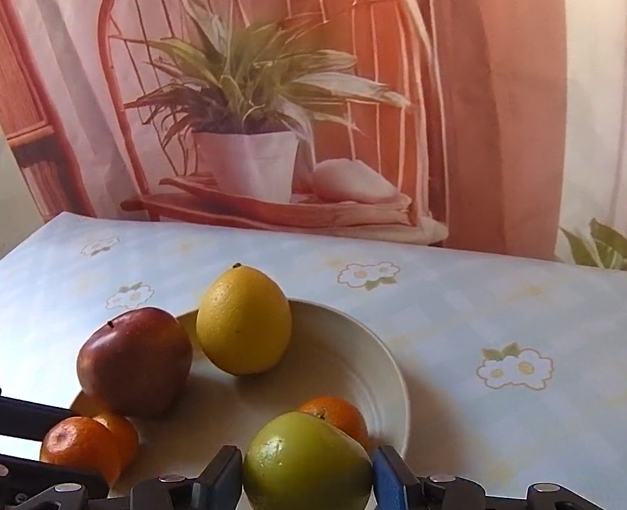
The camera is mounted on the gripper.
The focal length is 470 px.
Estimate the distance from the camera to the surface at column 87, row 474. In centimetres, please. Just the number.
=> 16
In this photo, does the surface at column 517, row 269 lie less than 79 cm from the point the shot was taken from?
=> yes
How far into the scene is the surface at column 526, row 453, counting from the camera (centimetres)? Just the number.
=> 20
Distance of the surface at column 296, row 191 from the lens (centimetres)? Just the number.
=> 51
